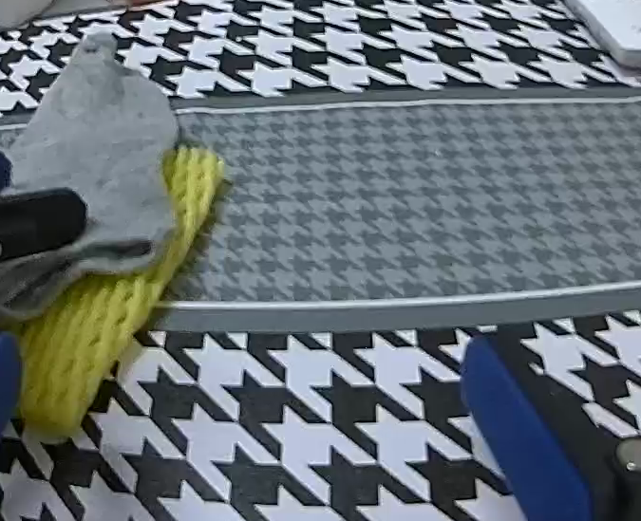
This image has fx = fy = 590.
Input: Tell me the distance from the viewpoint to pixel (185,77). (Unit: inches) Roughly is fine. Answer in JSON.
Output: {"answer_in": 10}
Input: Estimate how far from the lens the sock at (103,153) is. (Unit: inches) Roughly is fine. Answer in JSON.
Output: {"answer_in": 8}
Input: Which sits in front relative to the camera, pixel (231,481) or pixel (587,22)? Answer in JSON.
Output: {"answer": "pixel (231,481)"}
